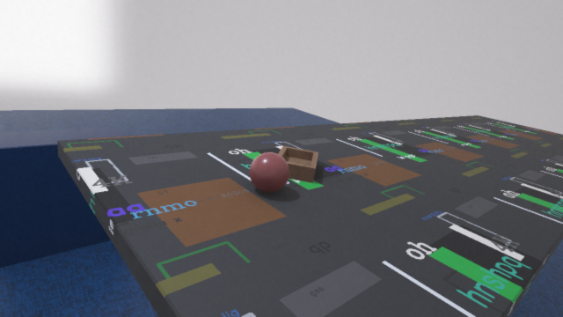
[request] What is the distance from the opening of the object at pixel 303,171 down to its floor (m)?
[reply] 0.016
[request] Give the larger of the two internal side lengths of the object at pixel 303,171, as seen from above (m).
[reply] 0.078
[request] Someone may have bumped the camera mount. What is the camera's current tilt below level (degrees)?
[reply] 18
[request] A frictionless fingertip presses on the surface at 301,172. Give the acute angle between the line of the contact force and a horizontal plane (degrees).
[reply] 0
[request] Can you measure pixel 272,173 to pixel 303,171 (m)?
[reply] 0.099
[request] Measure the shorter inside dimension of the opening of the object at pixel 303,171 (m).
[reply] 0.050
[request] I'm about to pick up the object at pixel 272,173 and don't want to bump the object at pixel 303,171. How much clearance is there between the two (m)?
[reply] 0.036
